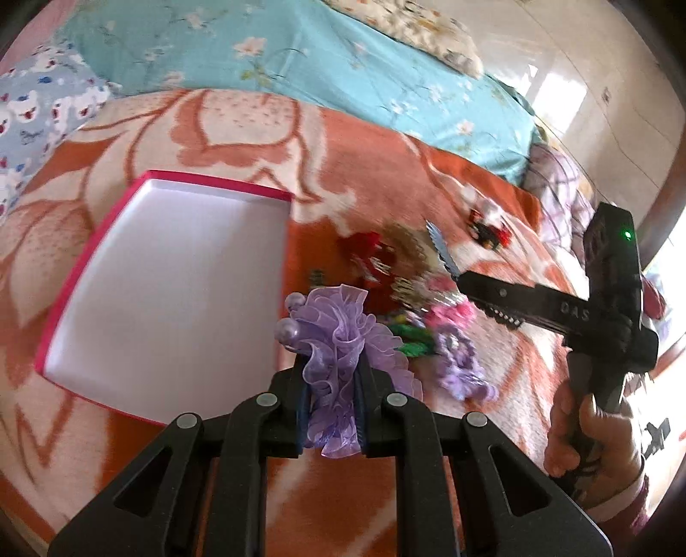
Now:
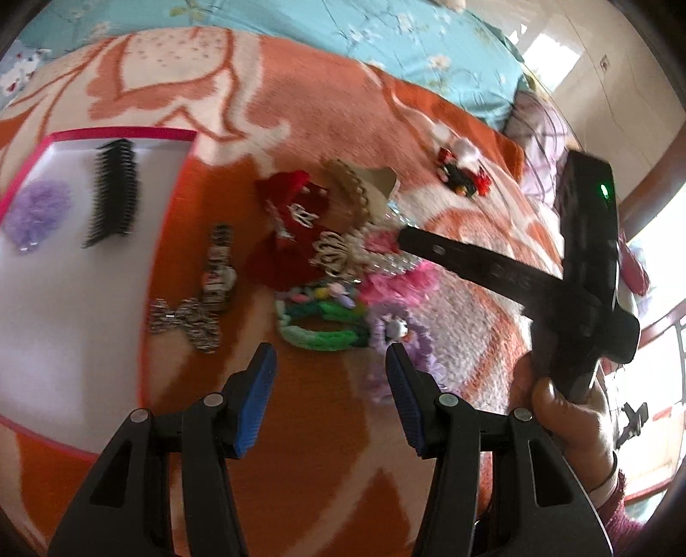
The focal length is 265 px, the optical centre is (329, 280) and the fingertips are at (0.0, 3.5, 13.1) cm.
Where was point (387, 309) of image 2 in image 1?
[445, 329]
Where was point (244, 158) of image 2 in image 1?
[323, 219]
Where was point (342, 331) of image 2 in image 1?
[416, 343]
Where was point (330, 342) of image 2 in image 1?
[408, 349]
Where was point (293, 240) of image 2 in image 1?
[379, 282]
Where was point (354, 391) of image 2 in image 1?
[427, 385]
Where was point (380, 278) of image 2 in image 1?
[439, 308]
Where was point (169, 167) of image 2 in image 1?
[272, 221]
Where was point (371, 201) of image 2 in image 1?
[427, 255]
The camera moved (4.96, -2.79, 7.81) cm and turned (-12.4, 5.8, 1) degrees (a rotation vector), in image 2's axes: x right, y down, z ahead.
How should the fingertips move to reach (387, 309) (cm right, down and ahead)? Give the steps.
In image 1: (445, 329)
Lens distortion: too large to triangulate
Depth by eye ≈ 18.1 cm
Right of the camera = (x - centre x) * depth / focal length = (387 - 329) * 18.1 / 265 = 4.0 cm
Down from the camera = (y - centre y) * depth / focal length = (309 - 280) * 18.1 / 265 = 2.0 cm
Offset = (right, down, depth) - fingertips = (4.0, 2.0, 18.1) - (0.0, 3.5, 13.1) = (4.0, -1.5, 5.0) cm
Between the fingers? no
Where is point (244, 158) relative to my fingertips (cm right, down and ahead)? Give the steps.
In image 1: (323, 219)
Lens distortion: too large to triangulate
Depth by eye ≈ 26.6 cm
Right of the camera ≈ -9.7 cm
Down from the camera ≈ -13.8 cm
Offset = (right, down, depth) - fingertips = (-9.7, -13.8, 26.6) - (0.0, 3.5, 13.1) = (-9.7, -17.3, 13.5) cm
Between the fingers? no
